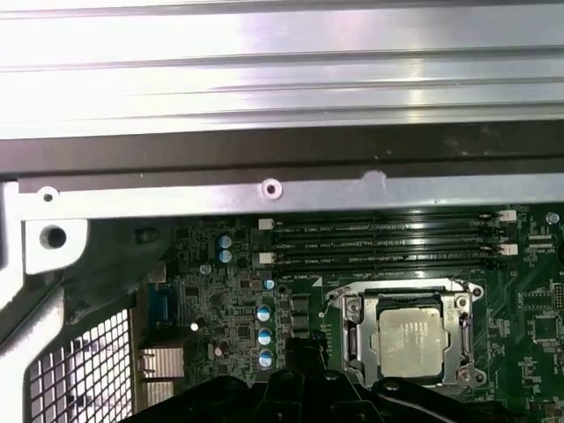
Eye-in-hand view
- Based on this photo, what's the distance between the case wall seen at (282,150) and point (432,105) (cm)?
- The distance of the case wall seen at (282,150) from point (432,105) is about 3.5 cm.
- closer to camera: point (185,195) or point (404,285)?
- Comparing point (185,195) with point (404,285), the nearer to the camera is point (185,195).
- Which is farther out, point (387,166) or point (119,305)?
- Of point (387,166) and point (119,305), the one farther from the camera is point (119,305).
- Which one is less deep in the scene, point (152,290) or point (432,105)?
- Comparing point (152,290) with point (432,105), the nearer to the camera is point (432,105).
